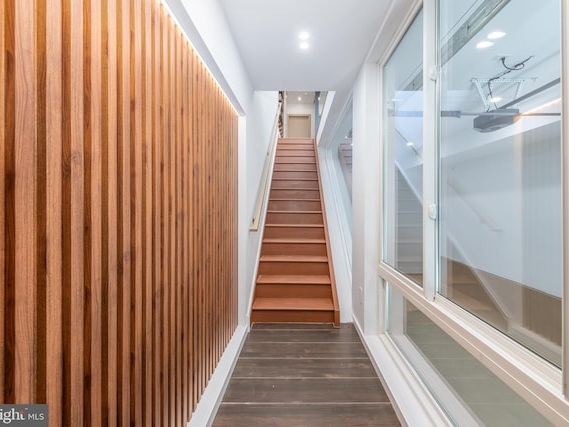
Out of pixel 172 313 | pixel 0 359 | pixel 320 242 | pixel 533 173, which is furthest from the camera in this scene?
pixel 320 242

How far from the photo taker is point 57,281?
2.53 feet

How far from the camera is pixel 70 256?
2.65 feet

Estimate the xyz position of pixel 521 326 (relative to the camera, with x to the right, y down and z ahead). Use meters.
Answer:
(0.83, 0.40, 1.06)

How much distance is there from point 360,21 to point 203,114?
4.08 ft

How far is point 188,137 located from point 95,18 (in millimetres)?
735

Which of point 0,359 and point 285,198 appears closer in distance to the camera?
point 0,359

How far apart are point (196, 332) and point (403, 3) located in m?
2.31

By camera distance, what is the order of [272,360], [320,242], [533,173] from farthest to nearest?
[320,242], [272,360], [533,173]

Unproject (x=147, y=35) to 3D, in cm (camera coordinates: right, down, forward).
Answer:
(-51, -66, 119)

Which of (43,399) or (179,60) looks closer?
(43,399)

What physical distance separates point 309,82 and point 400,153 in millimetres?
1375

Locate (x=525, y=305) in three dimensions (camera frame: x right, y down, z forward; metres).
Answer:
(0.83, 0.32, 1.04)

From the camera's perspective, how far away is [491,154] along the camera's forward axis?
1217mm

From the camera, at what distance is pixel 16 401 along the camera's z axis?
2.23 ft

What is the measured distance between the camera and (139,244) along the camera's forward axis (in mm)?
1141

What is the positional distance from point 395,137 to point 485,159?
4.04 ft

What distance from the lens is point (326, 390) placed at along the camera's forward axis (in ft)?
6.80

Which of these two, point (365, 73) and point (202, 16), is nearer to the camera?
point (202, 16)

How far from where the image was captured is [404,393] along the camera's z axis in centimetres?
189

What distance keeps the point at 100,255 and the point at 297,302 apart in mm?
2682

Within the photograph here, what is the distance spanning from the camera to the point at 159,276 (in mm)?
1307

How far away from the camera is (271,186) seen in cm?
535
